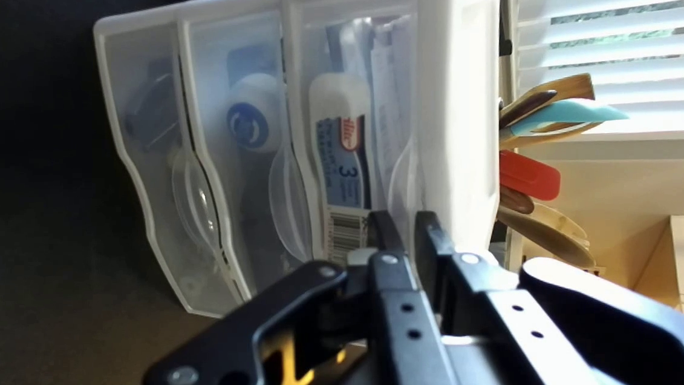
Find the depth of point (371, 89). [cm]
16.9
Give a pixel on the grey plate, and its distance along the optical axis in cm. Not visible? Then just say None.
None
Determine whether point (275, 79) is positioned at a distance of less than 30 centimetres from the camera.
yes
